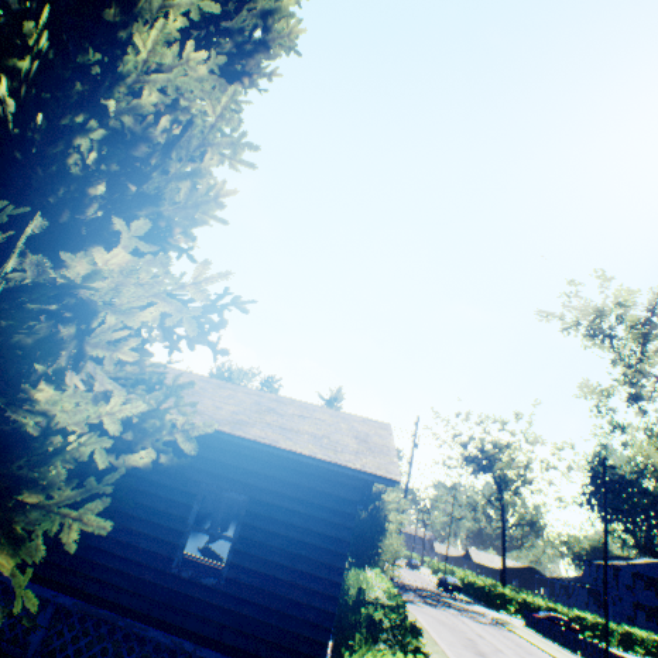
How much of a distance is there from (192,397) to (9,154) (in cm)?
635

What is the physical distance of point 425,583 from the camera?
61087 mm

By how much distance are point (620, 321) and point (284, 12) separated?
2681 cm

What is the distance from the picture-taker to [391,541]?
2270cm

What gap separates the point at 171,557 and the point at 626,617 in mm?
76182

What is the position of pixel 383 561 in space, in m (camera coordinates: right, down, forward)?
(2.60, 11.34, 23.45)

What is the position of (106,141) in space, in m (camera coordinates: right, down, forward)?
(-4.05, -3.40, 7.77)

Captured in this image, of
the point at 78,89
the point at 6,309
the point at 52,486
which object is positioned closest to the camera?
the point at 52,486

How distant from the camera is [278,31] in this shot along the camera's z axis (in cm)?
1056

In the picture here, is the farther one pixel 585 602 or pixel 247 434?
pixel 585 602

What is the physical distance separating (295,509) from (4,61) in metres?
9.00

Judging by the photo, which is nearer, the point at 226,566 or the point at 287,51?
the point at 226,566

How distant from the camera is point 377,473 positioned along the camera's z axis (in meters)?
8.05

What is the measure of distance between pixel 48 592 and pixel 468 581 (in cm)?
6778

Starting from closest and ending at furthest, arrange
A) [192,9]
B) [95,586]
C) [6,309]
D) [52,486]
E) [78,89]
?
[52,486] < [6,309] < [78,89] < [192,9] < [95,586]

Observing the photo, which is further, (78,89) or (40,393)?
(78,89)

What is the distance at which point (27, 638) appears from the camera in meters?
8.45

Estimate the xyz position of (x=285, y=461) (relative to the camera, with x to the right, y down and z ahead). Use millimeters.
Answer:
(-908, 2658, 9445)

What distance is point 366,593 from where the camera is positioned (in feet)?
44.2

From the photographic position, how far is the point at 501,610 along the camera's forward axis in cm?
5572

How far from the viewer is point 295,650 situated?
325 inches

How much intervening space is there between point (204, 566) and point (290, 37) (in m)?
17.0

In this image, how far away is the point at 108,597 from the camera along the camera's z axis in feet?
28.2
